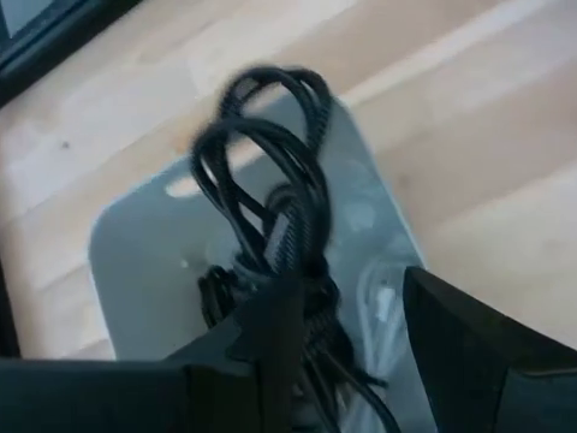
In terms of distance to the camera, which is greater: the spot at 571,367 or the light grey bin at 130,242?
the light grey bin at 130,242
Tell which is farther away: the spot at 51,230 or the spot at 382,367.
the spot at 51,230
Out of the spot at 566,60 and the spot at 41,349, which is closer in?
the spot at 566,60
Range to the spot at 519,271?
0.187 m
Could you estimate how far the spot at 507,126 is from the camera?
0.196 m
